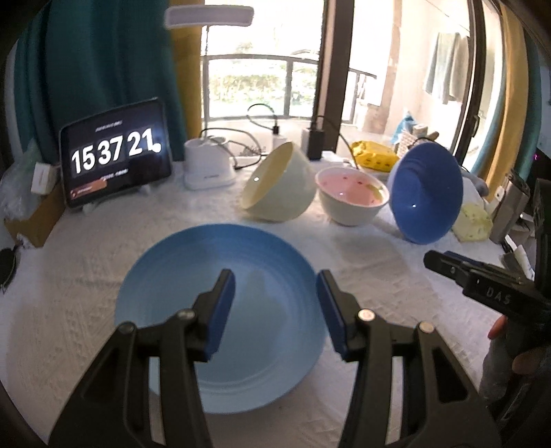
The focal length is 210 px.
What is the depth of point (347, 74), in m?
0.456
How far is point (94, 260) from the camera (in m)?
0.219
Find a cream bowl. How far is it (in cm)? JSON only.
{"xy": [280, 190], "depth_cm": 24.9}
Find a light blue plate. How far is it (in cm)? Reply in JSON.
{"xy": [274, 335], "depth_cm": 17.7}
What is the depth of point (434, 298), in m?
0.211
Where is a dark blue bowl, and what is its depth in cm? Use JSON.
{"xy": [425, 182], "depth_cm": 32.6}
